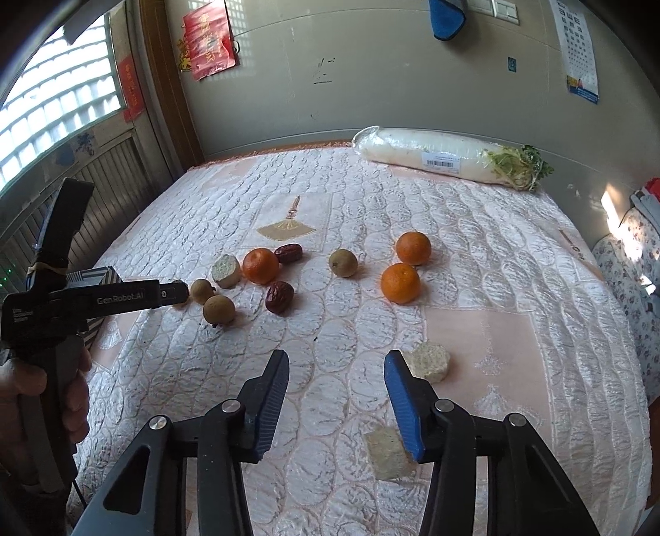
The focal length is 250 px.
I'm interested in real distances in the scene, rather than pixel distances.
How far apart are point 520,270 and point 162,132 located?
94.6cm

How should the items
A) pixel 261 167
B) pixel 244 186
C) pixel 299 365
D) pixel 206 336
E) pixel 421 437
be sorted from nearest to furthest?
pixel 421 437, pixel 299 365, pixel 206 336, pixel 244 186, pixel 261 167

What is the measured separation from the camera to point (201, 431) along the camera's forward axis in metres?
0.06

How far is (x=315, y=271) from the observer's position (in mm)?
239

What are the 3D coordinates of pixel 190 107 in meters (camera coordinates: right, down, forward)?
(-0.477, -0.630, 0.591)

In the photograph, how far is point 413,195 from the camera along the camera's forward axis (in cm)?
31.9

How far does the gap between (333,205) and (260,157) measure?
32.3cm

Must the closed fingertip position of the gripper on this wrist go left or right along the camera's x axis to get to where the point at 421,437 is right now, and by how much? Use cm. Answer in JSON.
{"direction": "right", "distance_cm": 2.5}

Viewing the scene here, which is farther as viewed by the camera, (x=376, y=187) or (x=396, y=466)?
(x=376, y=187)

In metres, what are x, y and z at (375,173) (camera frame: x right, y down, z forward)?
(0.071, -0.190, 0.369)

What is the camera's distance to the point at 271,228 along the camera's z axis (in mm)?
300

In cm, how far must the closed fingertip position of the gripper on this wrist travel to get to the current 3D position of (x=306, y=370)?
5.1

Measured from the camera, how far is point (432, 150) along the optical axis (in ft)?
1.04

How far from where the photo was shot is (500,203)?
0.27 m

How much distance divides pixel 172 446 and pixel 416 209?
321 millimetres

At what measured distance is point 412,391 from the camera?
8.3cm

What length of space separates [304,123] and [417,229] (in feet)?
1.98

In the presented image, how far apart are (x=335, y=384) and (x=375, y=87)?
740 mm

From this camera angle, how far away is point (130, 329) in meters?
0.22

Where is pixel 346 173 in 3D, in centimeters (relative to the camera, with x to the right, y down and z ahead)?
(2.4, -19.6, 38.6)

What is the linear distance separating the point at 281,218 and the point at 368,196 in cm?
12.2

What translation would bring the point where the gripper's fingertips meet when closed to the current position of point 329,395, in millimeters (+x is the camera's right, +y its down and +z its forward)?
(-2, 32, 30)

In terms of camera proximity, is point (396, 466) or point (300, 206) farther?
point (300, 206)

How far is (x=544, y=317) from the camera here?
16.5cm

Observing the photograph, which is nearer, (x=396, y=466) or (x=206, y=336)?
(x=396, y=466)

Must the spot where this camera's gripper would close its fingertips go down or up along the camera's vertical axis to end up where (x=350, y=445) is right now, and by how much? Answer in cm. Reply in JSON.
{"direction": "down", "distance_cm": 5.7}

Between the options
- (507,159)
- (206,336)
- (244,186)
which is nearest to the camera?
(206,336)
